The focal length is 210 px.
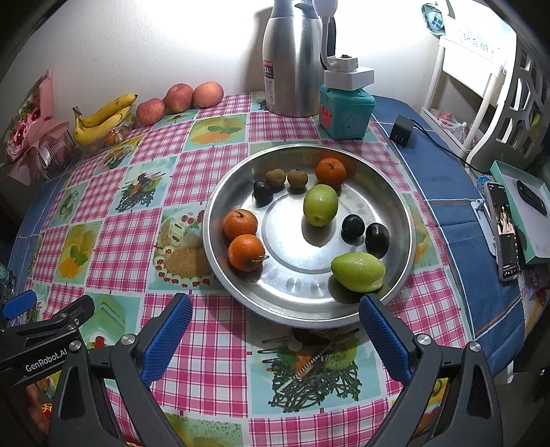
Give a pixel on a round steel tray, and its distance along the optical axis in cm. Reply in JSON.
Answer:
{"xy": [392, 193], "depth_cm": 22.7}

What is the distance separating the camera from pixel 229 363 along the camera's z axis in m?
0.161

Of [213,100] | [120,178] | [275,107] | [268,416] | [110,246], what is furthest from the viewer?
[213,100]

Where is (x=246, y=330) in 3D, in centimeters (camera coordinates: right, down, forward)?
(-2.6, 8.8, 18.3)

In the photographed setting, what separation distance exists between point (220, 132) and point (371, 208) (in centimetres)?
29.3

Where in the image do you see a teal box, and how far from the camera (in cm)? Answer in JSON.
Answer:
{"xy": [345, 110], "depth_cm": 27.3}

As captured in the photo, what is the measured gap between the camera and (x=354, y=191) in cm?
26.5

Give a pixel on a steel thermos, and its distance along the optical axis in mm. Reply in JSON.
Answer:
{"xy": [292, 58], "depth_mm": 273}

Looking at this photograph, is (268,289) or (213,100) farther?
(213,100)

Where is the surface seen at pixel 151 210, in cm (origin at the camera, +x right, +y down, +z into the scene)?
(-17.9, -3.8, 26.7)

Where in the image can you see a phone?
(505,230)

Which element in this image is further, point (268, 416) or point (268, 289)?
point (268, 289)

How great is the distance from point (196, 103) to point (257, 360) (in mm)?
528

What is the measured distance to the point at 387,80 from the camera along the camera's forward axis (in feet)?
1.354

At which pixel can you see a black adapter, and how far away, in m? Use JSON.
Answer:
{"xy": [402, 131], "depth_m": 0.303}

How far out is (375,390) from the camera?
5.32 inches

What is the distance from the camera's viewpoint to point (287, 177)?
26.3 centimetres

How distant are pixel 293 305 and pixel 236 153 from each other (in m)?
0.247

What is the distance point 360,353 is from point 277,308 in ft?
0.291

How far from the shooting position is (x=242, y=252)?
0.639 feet

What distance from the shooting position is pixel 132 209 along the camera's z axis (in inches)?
10.66

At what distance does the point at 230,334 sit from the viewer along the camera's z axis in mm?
181
